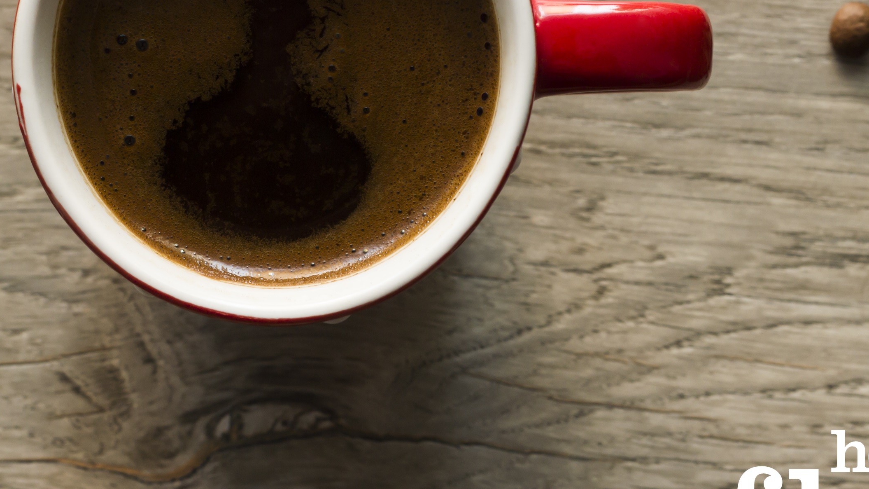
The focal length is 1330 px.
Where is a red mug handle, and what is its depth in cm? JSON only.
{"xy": [619, 47], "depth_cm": 21.1}
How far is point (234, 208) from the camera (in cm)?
23.2
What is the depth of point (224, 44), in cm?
22.7
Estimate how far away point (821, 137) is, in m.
0.280
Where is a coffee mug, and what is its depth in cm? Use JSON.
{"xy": [521, 23], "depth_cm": 21.4}
